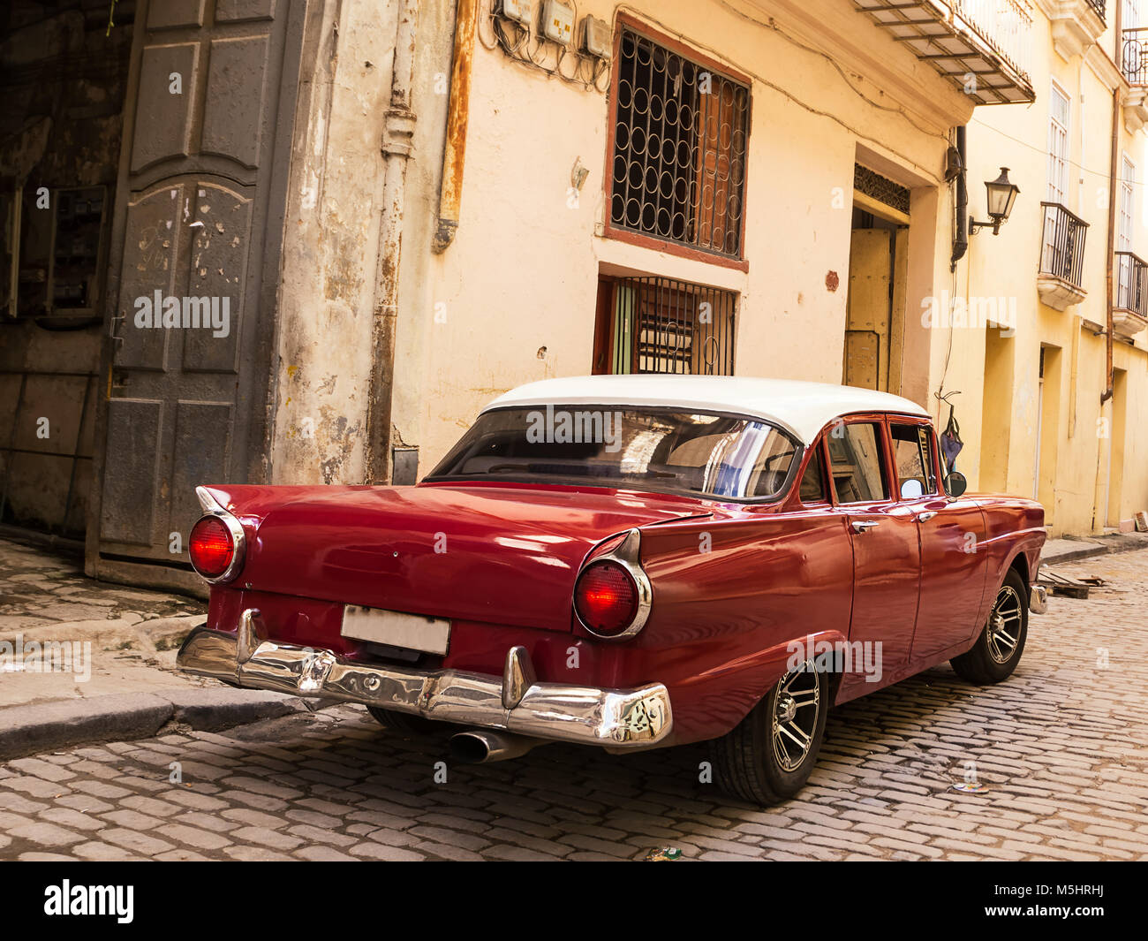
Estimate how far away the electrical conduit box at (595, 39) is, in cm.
818.8
